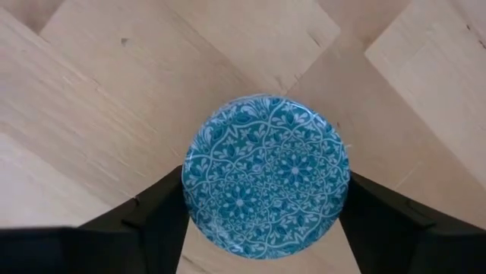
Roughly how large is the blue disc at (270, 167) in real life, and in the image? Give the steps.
True size: about 5.8 cm
Endpoints: (229, 251), (302, 105)
Size in pixels = sqrt((302 - 229)^2 + (251 - 105)^2) = 163 px
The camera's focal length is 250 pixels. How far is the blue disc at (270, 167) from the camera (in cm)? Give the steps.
Distance = focal length * true size / size in pixels = 250 * 5.8 / 163 = 8.9 cm
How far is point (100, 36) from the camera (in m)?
0.106
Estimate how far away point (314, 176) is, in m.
0.084
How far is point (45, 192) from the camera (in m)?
0.119
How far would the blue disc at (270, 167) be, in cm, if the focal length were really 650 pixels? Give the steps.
Distance = focal length * true size / size in pixels = 650 * 5.8 / 163 = 23.1 cm
